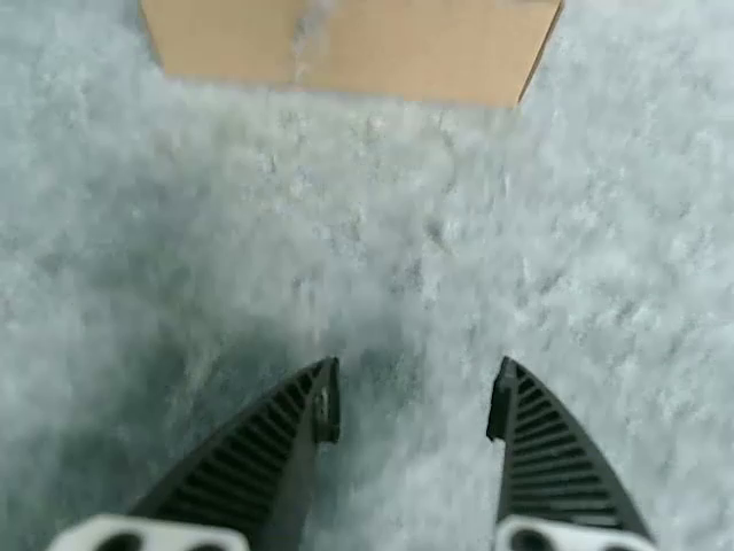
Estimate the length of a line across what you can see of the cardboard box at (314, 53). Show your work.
True size ≈ 14.7 cm
Opposite edges: (158, 53), (540, 53)
Size in the image = 540 - 158 = 382 px
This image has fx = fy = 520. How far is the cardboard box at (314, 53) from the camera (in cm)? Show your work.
Depth = focal length * true size / size in the image = 520 * 14.7 / 382 = 20.0 cm
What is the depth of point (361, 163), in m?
0.20
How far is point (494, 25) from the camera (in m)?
0.18
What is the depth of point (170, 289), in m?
0.17
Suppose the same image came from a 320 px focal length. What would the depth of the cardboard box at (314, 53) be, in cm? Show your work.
Depth = focal length * true size / size in the image = 320 * 14.7 / 382 = 12.3 cm
